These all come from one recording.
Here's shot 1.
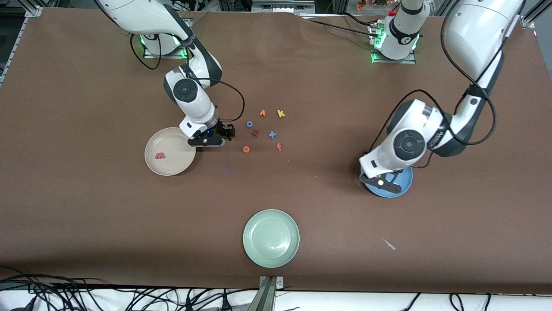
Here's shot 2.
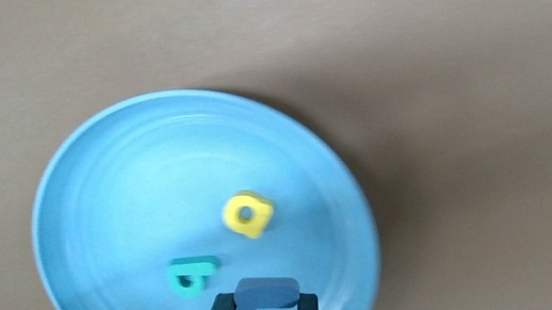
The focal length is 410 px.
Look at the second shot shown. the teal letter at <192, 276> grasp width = 2.5 cm
